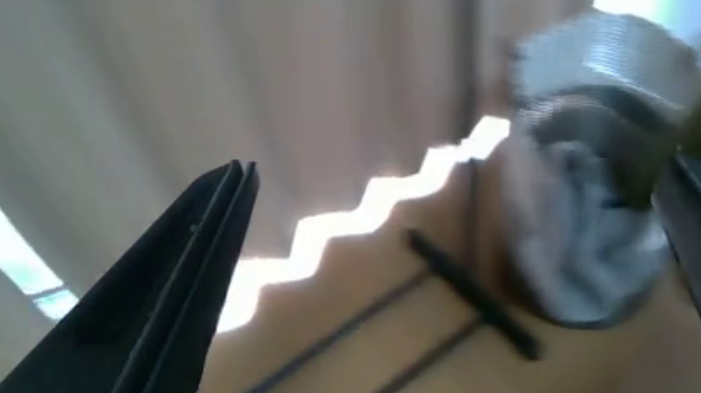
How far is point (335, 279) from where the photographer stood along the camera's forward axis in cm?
117.2

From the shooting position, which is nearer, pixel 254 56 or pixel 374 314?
pixel 254 56

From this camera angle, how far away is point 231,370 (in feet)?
3.478

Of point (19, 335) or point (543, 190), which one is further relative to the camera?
point (19, 335)

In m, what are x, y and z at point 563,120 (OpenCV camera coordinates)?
(0.433, -0.156, 1.061)

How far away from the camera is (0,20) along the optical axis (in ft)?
2.204

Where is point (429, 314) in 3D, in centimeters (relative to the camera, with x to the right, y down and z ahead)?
(16.0, 23.9, 108.2)

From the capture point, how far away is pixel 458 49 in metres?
1.101

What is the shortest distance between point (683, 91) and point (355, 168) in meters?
0.636

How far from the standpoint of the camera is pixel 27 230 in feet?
2.714

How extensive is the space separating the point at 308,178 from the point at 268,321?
30.4 cm

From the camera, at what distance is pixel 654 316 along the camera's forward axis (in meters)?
1.010

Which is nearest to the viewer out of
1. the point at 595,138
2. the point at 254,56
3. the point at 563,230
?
the point at 563,230

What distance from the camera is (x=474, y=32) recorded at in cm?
109.9

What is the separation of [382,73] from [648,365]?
29.24 inches

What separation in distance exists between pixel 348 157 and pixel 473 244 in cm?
34.0

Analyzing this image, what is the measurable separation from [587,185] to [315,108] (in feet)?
1.700

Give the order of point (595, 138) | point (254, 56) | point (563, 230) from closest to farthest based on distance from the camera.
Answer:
point (563, 230), point (254, 56), point (595, 138)

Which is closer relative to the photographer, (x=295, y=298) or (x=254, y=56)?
(x=254, y=56)

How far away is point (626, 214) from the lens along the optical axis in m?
0.641

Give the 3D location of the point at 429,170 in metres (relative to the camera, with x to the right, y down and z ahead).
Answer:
(0.188, -0.062, 1.273)

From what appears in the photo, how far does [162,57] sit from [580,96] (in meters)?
0.763

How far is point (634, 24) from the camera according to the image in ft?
3.174
